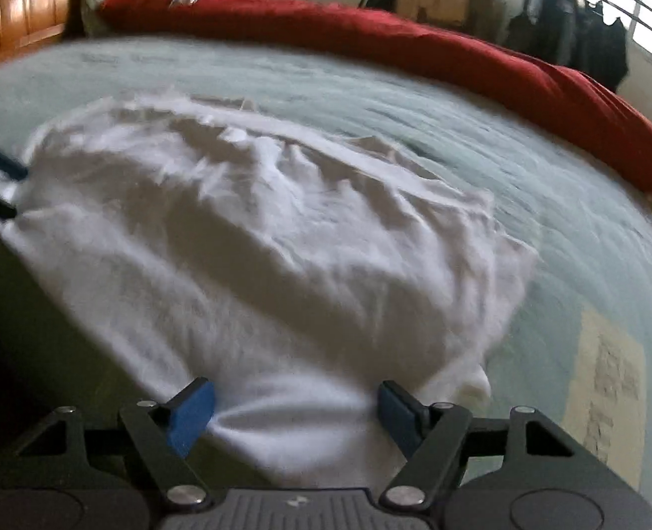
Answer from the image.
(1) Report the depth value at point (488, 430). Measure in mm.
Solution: Estimated at 82 mm.
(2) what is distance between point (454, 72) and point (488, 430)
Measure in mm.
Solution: I'd say 767 mm.
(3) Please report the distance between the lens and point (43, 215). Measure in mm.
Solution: Point (43, 215) sits about 211 mm away.
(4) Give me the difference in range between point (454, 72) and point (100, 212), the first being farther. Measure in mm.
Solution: Depth difference is 447 mm.
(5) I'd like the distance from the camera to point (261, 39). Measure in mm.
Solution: Looks like 781 mm.
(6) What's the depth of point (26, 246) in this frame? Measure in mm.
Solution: The depth is 193 mm.
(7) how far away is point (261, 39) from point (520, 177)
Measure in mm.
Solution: Best guess: 710 mm.
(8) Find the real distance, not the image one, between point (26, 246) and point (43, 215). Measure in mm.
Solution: Close to 29 mm.
